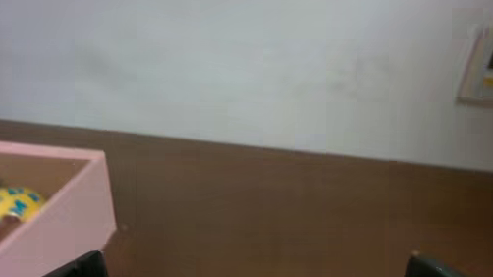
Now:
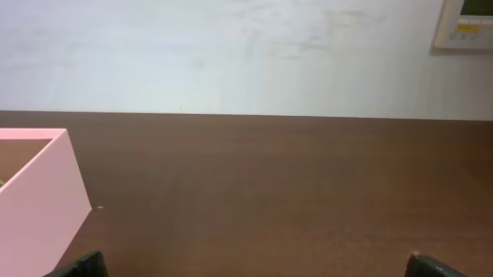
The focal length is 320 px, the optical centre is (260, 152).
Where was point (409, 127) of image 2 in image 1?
[429, 173]
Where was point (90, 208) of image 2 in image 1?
[115, 228]
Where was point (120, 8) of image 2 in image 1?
[161, 39]
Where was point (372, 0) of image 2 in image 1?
[400, 49]
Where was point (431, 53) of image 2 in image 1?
[455, 103]
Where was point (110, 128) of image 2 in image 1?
[139, 149]
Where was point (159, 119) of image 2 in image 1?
[185, 144]
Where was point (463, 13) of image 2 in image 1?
[489, 68]
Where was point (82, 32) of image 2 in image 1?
[123, 59]
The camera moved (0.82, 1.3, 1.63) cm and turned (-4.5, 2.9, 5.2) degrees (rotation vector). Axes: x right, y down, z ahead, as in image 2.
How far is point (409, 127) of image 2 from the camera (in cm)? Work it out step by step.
Same point in image 1: (429, 173)
Lens distortion: small
Without the rotation = (429, 173) rotated by (4.5, -2.9, -5.2) degrees = (409, 133)
Parallax in y = 133 - 127 = 6 px, too small to triangulate
Depth by eye ≈ 59.8 cm
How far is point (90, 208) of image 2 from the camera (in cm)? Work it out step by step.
Same point in image 1: (115, 228)
Lens distortion: small
Without the rotation = (115, 228) rotated by (4.5, -2.9, -5.2) degrees = (104, 217)
Parallax in x = 104 - 90 = 14 px
Pixels from centre = 104 - 260 = -156 px
Depth = (focal length * move right - pixels from centre * move ahead) / parallax = (320 * 0.82 - (-156) * 1.63) / 14 = (262.4 - (-254.28)) / 14 = 516.68 / 14 = 36.9 cm
